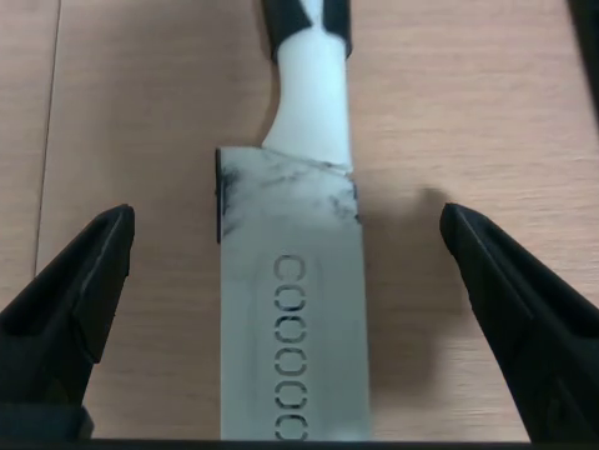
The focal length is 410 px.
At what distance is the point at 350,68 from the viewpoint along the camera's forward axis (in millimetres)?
166

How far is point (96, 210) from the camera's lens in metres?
0.144

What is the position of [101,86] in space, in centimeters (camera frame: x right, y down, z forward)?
(-8.1, -5.7, 15.8)

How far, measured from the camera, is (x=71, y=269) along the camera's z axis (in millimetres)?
89

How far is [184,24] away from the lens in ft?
0.558

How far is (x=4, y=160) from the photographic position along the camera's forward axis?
5.76 inches

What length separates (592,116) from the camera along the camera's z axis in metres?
0.167

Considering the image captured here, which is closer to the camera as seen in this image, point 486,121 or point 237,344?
point 237,344

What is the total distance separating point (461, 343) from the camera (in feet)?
0.463

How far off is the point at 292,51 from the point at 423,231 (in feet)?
0.259

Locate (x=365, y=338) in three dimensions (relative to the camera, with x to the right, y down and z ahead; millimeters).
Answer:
(19, 34, 126)

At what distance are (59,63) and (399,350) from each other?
0.572ft

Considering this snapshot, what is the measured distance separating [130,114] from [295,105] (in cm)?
6.8

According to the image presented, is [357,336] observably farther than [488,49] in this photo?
No

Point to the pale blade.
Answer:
[292, 326]

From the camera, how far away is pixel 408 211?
152 mm

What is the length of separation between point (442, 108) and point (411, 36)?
3.3cm
